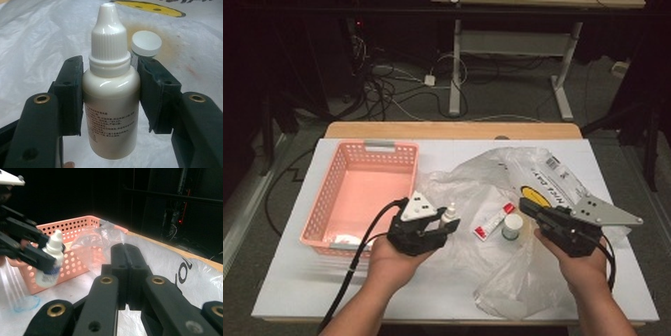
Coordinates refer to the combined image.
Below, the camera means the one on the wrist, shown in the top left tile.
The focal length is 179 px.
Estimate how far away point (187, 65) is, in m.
0.288
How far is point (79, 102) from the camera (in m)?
0.087
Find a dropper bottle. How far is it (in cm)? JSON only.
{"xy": [111, 87], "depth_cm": 9.2}
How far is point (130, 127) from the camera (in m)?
0.105
